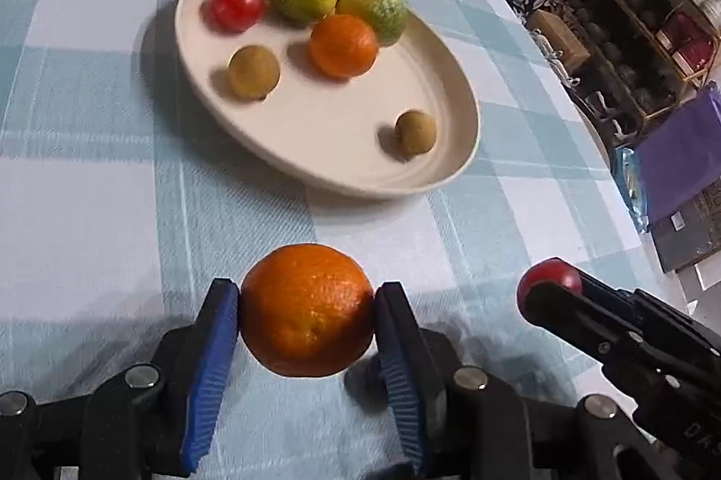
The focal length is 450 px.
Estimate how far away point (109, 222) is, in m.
0.196
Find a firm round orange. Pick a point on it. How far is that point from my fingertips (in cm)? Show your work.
Where the fingertips would meet: at (306, 293), depth ≈ 13.1 cm
Firm round orange: at (308, 308), depth ≈ 12.1 cm
Forward = object depth − fingertip depth = 12.1 − 13.1 = -1.0 cm
Right of the fingertips ≈ 0.1 cm
Down from the fingertips ≈ 0.2 cm
Total distance = √(forward² + right² + down²) = √((-1.0)² + 0.1² + 0.2²) = 1.0 cm
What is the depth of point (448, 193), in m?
0.292
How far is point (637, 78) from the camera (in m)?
1.475
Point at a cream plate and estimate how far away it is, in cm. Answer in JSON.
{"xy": [435, 165], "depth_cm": 28.7}
